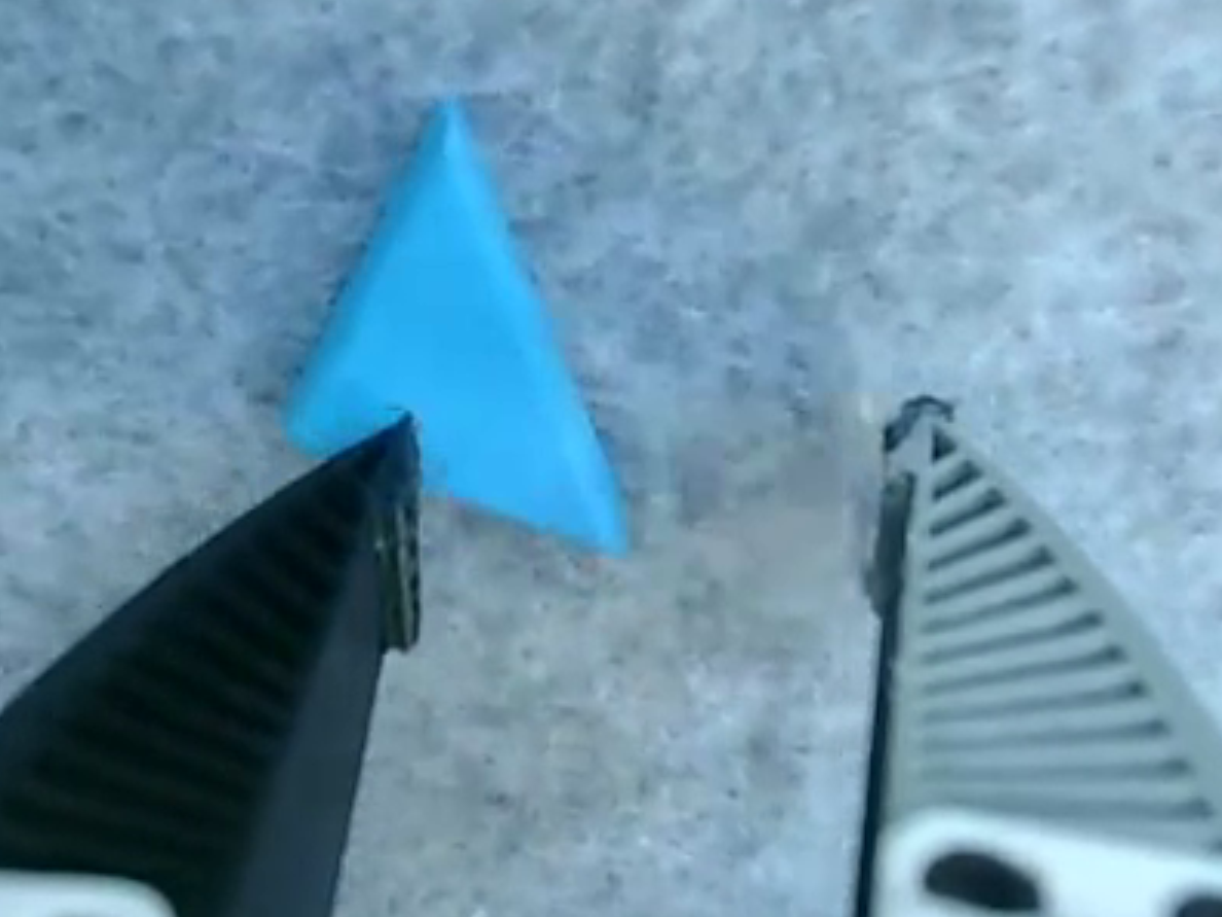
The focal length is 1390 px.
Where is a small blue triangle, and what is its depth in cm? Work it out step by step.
Pixel: (452, 338)
Edge pixels: (289, 427), (551, 318)
Apparent span = sqrt((551 - 289)^2 + (427 - 318)^2) = 284 px
Real span: about 2.6 cm
Depth = focal length * real span / apparent span = 1390 * 2.6 / 284 = 12.7 cm
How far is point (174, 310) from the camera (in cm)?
12.2
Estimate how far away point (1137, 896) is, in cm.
7.3
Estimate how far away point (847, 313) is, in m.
0.126
